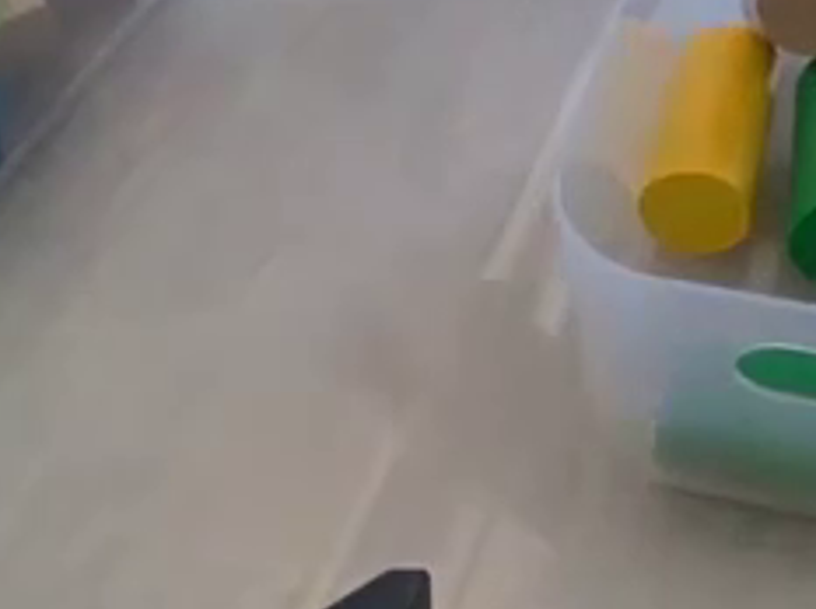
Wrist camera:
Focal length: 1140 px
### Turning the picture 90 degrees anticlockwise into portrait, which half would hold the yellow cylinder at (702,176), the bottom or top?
Top.

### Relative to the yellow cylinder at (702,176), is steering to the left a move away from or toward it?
Away from.

